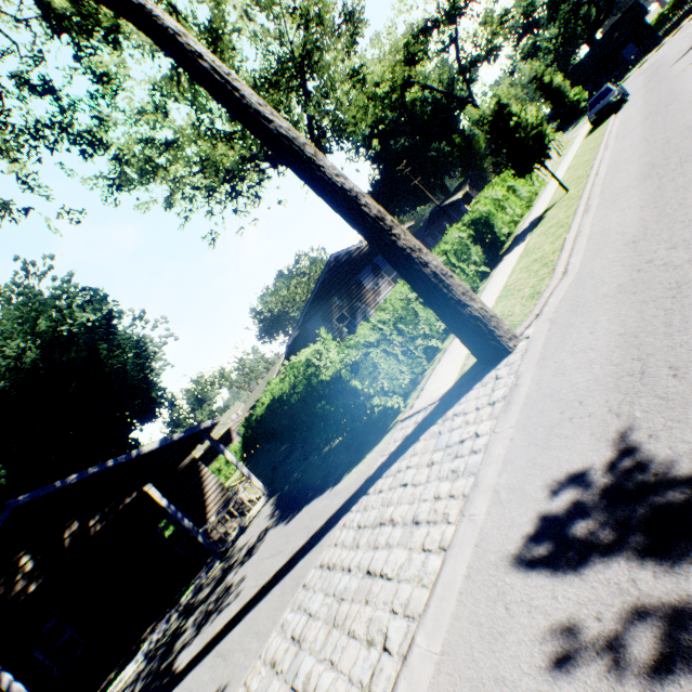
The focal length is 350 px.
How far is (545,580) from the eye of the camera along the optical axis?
276 centimetres

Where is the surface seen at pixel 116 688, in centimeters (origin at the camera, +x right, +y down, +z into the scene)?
(-626, 932, 946)

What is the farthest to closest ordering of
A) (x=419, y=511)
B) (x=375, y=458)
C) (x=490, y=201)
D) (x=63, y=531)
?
1. (x=490, y=201)
2. (x=63, y=531)
3. (x=375, y=458)
4. (x=419, y=511)

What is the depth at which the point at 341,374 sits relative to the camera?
836 cm

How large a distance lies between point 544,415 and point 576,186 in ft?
41.9

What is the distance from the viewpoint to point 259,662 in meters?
5.11

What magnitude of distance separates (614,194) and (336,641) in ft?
38.0

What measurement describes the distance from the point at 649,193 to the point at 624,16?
6232cm

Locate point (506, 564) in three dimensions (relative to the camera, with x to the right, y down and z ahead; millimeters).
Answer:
(1453, 1981, 3147)

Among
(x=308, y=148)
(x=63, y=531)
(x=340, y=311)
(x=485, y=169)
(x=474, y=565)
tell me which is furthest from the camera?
(x=485, y=169)

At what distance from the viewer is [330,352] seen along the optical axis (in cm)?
922

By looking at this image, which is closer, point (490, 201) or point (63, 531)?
point (63, 531)

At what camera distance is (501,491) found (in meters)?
3.90

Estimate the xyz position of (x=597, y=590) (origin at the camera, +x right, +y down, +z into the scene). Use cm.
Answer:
(176, 171, 243)

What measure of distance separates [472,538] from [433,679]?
1.25m

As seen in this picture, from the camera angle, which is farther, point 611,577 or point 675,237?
point 675,237

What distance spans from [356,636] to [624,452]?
337 cm

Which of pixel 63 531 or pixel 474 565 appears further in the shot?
pixel 63 531

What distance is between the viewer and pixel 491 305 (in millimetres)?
9722

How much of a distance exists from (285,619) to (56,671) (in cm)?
1376

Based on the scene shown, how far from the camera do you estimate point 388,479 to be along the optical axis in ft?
21.0

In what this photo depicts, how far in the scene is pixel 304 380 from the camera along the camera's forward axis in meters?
9.09

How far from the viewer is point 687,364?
10.8ft
